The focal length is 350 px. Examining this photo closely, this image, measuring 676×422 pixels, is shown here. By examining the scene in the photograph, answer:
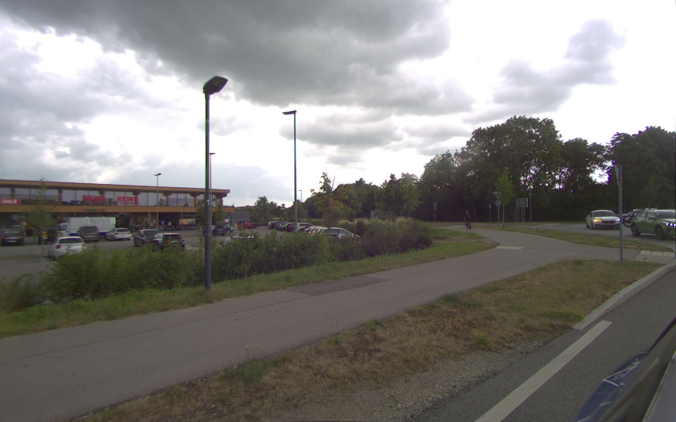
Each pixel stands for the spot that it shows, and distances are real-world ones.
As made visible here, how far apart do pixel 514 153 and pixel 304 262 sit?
59246 millimetres

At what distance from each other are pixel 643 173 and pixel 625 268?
54608 millimetres

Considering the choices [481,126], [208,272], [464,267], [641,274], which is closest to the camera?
[641,274]

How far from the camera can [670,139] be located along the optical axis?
52.5m

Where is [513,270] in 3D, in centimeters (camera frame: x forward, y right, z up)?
(850, 437, -150)

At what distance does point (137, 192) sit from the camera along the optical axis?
2538 inches

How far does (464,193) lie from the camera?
64.9 meters

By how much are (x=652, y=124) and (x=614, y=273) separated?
69545mm

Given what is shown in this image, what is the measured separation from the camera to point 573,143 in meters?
55.8

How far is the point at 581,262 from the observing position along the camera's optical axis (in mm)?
8994

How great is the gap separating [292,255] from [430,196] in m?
61.5

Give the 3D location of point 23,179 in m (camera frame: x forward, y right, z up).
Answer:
(53.22, -47.28, 3.97)

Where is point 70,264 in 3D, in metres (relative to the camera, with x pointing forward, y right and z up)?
(8.78, -6.61, -1.40)

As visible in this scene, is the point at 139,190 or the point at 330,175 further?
the point at 139,190

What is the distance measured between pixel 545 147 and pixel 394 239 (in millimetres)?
48244

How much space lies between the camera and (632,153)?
48.2m

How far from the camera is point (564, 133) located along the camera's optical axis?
2144 inches

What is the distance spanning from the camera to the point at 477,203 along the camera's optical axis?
6104 centimetres

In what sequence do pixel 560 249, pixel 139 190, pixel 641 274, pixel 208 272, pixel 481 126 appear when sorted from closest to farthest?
pixel 641 274
pixel 208 272
pixel 560 249
pixel 481 126
pixel 139 190

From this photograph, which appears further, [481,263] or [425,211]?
[425,211]

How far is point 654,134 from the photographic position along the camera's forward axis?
49069 millimetres

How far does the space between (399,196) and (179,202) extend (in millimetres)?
54184

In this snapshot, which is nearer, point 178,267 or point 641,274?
point 641,274
